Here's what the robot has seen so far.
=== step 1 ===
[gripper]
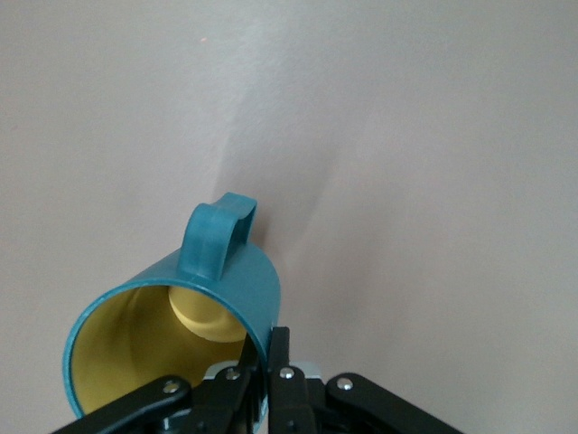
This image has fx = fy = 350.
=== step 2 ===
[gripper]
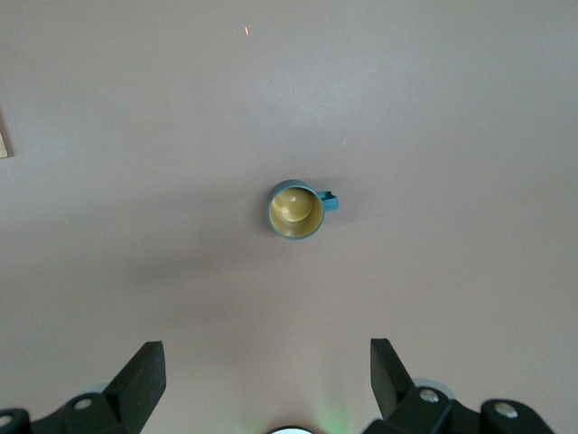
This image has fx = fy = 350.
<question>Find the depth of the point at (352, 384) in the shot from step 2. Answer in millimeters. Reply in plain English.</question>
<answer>The estimated depth of the point at (352, 384) in the shot from step 2 from the camera is 700 mm.</answer>
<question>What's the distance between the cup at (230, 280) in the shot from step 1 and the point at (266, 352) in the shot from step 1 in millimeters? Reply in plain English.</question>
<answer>From the cup at (230, 280) in the shot from step 1 to the point at (266, 352) in the shot from step 1 it is 33 mm.</answer>
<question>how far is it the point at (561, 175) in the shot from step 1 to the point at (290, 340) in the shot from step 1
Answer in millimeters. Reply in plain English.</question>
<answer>The segment joining the point at (561, 175) in the shot from step 1 and the point at (290, 340) in the shot from step 1 has a length of 255 mm.</answer>
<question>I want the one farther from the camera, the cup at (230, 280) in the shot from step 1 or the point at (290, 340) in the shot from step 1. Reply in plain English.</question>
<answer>Of the cup at (230, 280) in the shot from step 1 and the point at (290, 340) in the shot from step 1, the camera is farther from the point at (290, 340) in the shot from step 1.</answer>
